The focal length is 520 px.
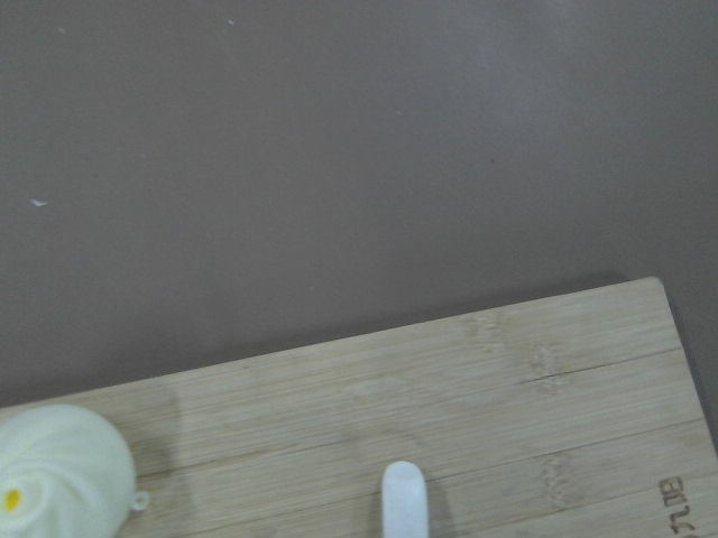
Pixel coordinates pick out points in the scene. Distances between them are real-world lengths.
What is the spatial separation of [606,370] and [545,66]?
0.524 feet

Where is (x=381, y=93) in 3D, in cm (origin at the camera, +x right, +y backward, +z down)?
(1.2, -26.9, -9.2)

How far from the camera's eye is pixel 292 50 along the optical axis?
27.2 cm

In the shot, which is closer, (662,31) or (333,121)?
(333,121)

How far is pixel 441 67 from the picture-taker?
0.273 meters

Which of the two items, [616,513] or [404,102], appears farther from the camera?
[404,102]

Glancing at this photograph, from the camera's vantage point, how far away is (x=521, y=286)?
0.250 meters

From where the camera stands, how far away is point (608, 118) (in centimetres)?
27.1

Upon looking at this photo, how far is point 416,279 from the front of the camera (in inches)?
9.78

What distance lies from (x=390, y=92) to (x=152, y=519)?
22.3 cm

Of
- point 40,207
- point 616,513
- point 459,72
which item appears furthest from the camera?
point 459,72

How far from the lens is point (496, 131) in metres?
0.267

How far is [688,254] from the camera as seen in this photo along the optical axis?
257mm

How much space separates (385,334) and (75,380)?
138 mm

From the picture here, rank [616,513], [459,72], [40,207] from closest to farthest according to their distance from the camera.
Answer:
[616,513] → [40,207] → [459,72]

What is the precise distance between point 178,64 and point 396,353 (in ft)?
0.601

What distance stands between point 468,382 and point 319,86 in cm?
16.4

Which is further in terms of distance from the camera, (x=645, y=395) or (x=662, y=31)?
(x=662, y=31)

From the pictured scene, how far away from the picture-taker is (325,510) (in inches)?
8.26

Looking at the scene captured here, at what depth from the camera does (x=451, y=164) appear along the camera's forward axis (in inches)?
10.31

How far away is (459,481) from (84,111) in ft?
0.812

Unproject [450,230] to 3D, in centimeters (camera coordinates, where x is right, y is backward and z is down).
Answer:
(4.4, -25.4, -2.0)

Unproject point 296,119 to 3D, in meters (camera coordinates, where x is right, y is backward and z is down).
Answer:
(-0.032, -0.263, -0.077)
